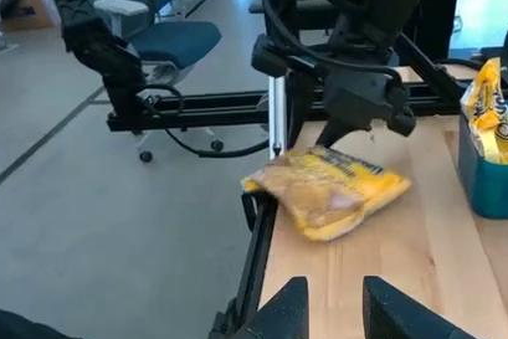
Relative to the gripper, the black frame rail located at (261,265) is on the left.
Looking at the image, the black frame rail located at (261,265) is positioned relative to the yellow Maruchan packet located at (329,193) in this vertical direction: down.
